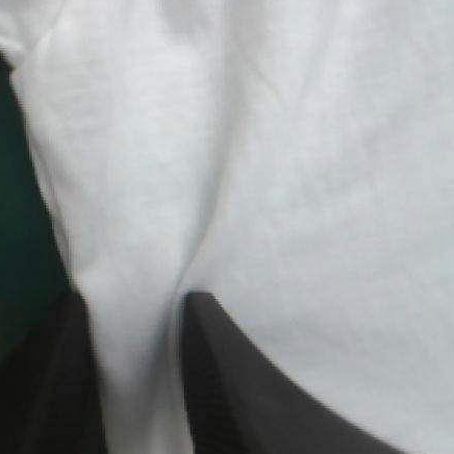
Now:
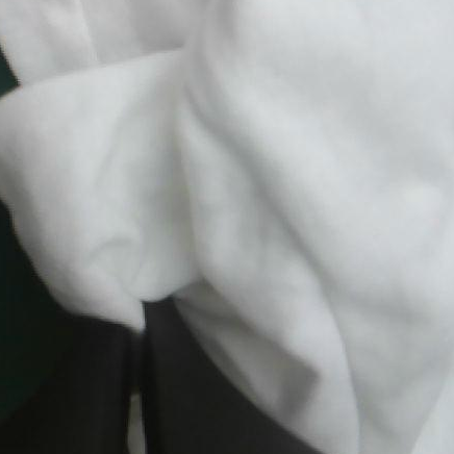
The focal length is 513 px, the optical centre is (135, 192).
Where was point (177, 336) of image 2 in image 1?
on the gripper
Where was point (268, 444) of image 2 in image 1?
on the gripper
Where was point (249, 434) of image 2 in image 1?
on the gripper
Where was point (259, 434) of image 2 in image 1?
on the gripper
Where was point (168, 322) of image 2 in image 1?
on the gripper
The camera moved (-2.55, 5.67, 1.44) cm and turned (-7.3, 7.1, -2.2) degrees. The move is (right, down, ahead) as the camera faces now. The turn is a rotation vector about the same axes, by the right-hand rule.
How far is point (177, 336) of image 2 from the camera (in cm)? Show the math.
Same point in image 1: it moves with the camera, so can't triangulate
Depth ≈ 9.4 cm
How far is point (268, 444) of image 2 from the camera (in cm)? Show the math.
Same point in image 1: it moves with the camera, so can't triangulate
Depth ≈ 6.3 cm
